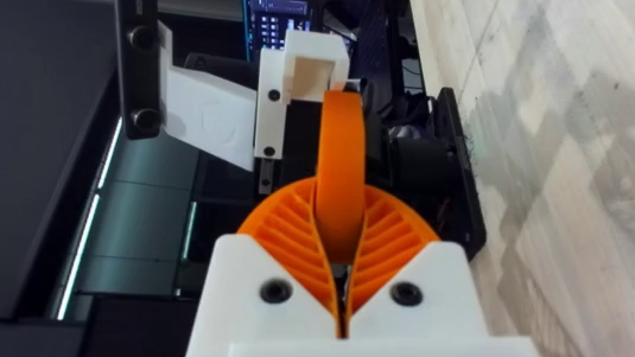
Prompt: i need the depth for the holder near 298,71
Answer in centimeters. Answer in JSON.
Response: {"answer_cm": 23.0}

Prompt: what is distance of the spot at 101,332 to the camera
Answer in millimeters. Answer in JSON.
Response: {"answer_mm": 1509}

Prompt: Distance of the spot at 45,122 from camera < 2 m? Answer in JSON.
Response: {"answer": false}

